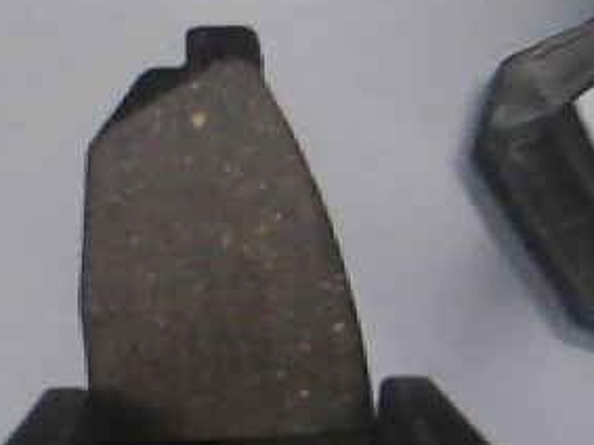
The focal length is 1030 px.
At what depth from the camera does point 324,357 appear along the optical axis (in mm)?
119

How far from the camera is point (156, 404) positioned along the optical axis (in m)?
0.12

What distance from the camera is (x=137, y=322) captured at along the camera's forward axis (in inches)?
4.70

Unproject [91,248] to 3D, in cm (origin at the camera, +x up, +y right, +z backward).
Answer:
(-0.3, -2.5, -12.3)

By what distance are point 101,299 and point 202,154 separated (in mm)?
22

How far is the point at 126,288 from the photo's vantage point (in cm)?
12.1

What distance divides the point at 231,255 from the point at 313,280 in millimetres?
10

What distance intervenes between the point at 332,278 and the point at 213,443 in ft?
0.08

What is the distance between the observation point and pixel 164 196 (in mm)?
125

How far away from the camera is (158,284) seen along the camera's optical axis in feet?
0.40

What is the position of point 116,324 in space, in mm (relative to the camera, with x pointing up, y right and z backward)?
(-12, -21, -119)

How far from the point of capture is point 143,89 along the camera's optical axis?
5.09 inches

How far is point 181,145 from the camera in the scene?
12.8 centimetres

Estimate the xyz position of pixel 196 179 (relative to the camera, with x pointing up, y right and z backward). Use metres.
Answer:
(0.005, -0.012, -0.126)

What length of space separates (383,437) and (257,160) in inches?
1.46

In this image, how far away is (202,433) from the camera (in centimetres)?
11.5
